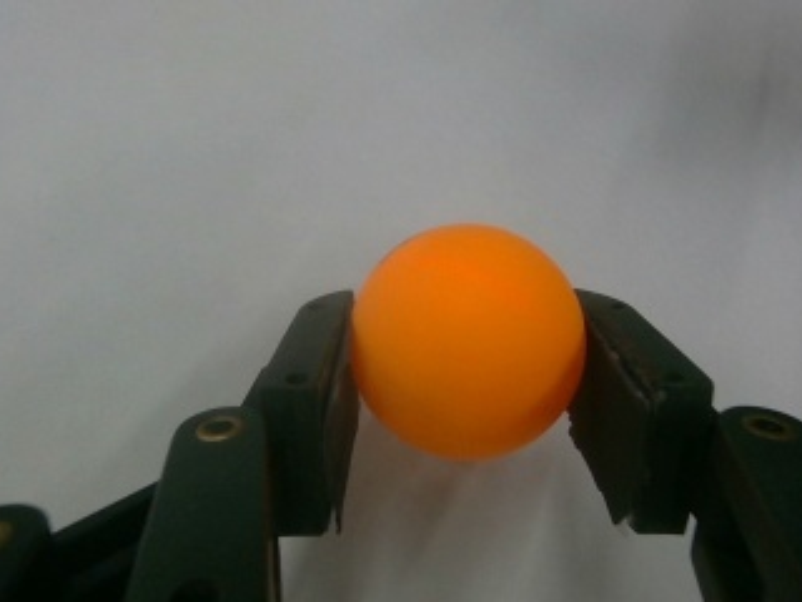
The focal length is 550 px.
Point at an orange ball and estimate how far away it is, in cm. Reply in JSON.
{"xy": [469, 319], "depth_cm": 6.9}
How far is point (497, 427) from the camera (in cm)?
7.2
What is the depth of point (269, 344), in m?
0.129
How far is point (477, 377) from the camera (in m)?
0.069
